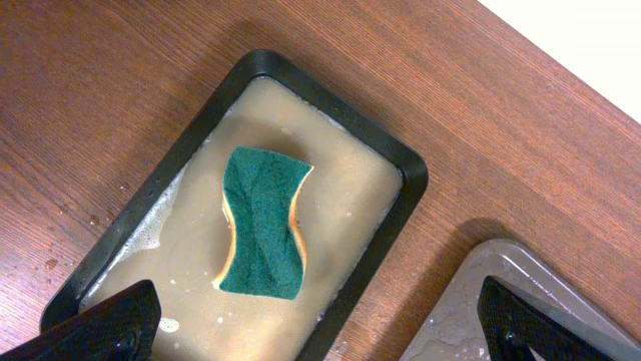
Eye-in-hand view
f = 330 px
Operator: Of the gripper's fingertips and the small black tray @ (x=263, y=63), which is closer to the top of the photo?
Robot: The small black tray @ (x=263, y=63) is nearer the top of the photo than the gripper's fingertips.
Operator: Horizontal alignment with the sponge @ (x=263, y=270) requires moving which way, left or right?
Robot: Pretty sure it's left.
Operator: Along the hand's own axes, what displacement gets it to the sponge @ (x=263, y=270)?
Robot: Move the gripper 4.5 centimetres left, 10.2 centimetres down and 12.7 centimetres forward.
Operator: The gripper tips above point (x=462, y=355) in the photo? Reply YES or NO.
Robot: YES.
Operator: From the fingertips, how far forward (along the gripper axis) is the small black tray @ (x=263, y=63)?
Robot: Something like 22.5 centimetres.
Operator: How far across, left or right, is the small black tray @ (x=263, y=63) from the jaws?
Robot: Best guess: 5.0 centimetres left.
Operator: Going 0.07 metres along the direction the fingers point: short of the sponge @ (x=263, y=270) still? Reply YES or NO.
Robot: YES.
